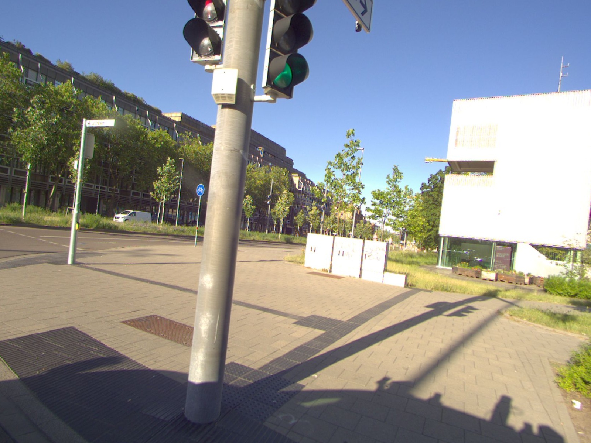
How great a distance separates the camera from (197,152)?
64.5 metres

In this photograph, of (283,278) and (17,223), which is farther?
(17,223)

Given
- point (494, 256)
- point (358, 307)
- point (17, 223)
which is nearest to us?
point (358, 307)

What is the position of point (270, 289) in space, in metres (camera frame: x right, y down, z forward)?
(-0.60, 1.58, 8.72)

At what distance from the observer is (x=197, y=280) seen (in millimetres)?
8741

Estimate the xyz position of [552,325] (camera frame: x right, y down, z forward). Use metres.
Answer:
(5.46, 2.14, 7.97)

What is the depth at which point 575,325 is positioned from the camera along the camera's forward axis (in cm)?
765

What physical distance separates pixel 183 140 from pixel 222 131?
3207 inches

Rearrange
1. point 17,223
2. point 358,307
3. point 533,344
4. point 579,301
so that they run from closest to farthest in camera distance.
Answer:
point 533,344 < point 358,307 < point 579,301 < point 17,223

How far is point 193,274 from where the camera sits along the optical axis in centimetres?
969

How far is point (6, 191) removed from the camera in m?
53.5

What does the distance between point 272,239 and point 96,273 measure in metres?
34.6

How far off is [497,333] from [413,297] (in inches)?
145

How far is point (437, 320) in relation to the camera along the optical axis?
7.42m

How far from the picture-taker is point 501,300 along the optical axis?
13128 mm

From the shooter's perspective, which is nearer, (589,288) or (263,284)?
(263,284)

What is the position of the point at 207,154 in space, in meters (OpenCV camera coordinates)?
(-16.73, -12.21, 68.62)

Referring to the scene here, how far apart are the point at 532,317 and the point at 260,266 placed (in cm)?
840

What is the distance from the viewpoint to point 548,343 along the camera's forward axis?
21.4 ft

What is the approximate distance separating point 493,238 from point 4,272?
3043cm

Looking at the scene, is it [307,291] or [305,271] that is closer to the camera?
[307,291]

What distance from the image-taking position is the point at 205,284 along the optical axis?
8322mm

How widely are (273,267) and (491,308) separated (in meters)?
7.05
